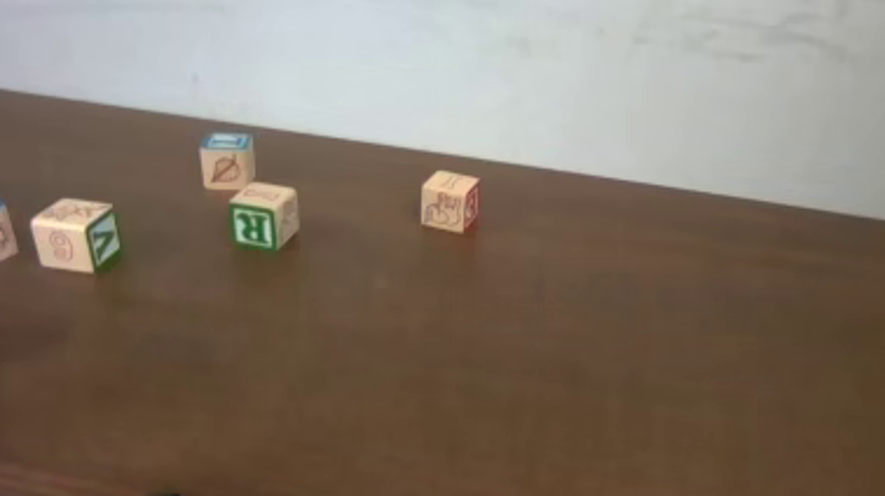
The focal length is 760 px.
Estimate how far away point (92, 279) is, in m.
0.420
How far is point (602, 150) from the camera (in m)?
0.621
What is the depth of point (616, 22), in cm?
56.9
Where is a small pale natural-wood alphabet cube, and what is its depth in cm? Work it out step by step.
Pixel: (76, 228)
Opposite edges: (76, 200), (76, 270)
Size in the image = 270 - 200 = 70 px
Actual size ≈ 3.9 cm
Depth = focal length * actual size / size in the image = 760 * 3.9 / 70 = 42.3 cm
